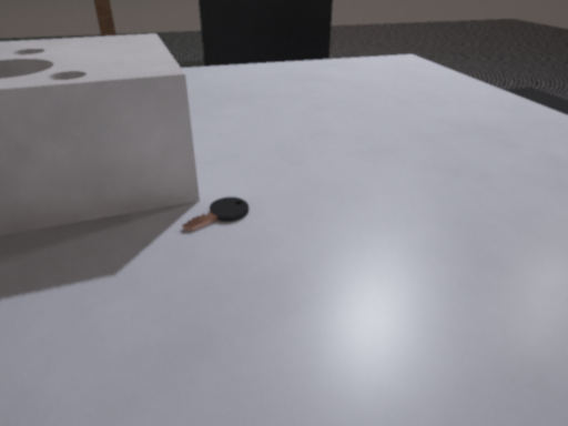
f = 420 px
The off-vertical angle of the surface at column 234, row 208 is 87 degrees.
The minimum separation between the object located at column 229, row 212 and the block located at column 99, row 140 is 12 millimetres.
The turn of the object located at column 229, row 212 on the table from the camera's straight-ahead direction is 29 degrees.
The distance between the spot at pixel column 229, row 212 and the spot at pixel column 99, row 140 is 78 millimetres.
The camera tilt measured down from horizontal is 32 degrees.
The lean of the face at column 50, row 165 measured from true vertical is 0 degrees.
